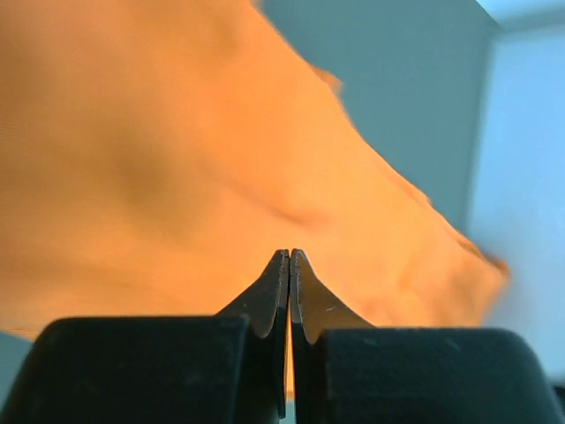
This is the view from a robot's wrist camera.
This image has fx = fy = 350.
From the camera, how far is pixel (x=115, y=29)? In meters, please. 0.163 meters
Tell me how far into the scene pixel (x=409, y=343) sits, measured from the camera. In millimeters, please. 32 millimeters
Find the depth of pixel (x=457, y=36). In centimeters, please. 47.8 centimeters
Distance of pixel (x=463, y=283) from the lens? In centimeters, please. 55.6 centimeters
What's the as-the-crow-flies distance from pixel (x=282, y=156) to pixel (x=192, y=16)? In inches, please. 4.1 inches
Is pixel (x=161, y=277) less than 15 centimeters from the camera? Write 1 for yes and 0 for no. 0
